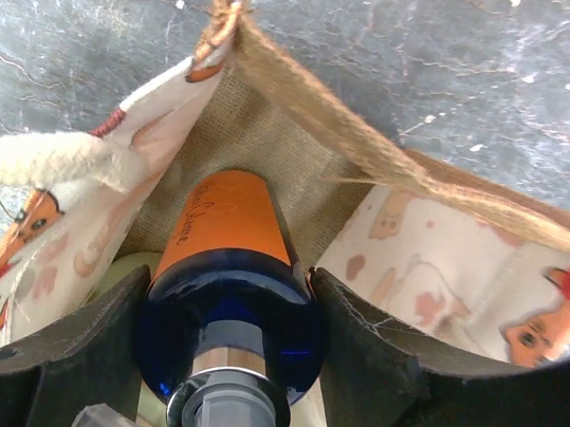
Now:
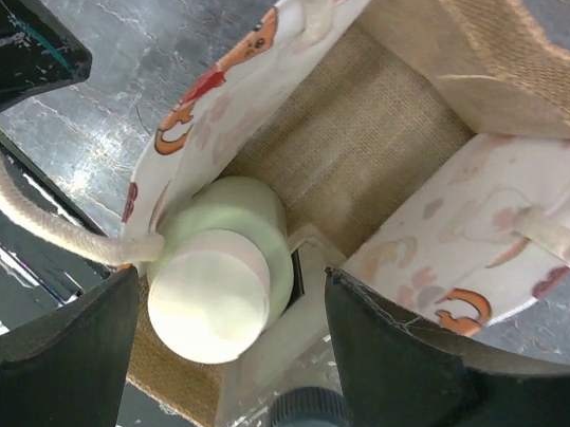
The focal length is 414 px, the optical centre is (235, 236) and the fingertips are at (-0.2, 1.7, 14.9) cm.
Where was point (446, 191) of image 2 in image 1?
[367, 248]
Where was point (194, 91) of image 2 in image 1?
out of view
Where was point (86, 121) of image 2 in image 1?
out of view
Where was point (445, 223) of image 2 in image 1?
[369, 293]
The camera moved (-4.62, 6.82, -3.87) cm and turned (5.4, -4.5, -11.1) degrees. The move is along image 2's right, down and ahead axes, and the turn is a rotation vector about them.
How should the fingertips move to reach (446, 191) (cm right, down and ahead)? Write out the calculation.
Match in image 1: (367, 248)
Lens distortion: small
Without the rotation = (367, 248) rotated by (-5.4, 4.5, 11.1) degrees = (396, 317)
Disparity in y = 317 - 191 = 126 px
Pixels from centre = 317 - 236 = 81 px
Depth = (focal length · move down - pixels from centre · move ahead) / disparity = (414 · 6.82 - 81 · (-3.87)) / 126 = (2823.48 - (-313.47)) / 126 = 3136.95 / 126 = 24.9 cm
Right of the camera ≈ 12.9 cm
Down from the camera ≈ -2.7 cm
Offset = (right, down, depth) - fingertips = (12.9, -2.7, 24.9) - (-0.2, 1.7, 14.9) = (13.1, -4.4, 10.0) cm
Between the fingers? no
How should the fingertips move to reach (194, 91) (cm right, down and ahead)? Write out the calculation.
Match in image 1: out of view, so can't triangulate
Depth ≈ 14.9 cm
Right of the camera = (x - centre x) · depth / focal length = (194 - 235) · 14.9 / 414 = -1.5 cm
Down from the camera = (y - centre y) · depth / focal length = (91 - 236) · 14.9 / 414 = -5.2 cm
Offset = (right, down, depth) - fingertips = (-1.5, -5.2, 14.9) - (-0.2, 1.7, 14.9) = (-1.3, -6.9, 0.0) cm
Between the fingers? no
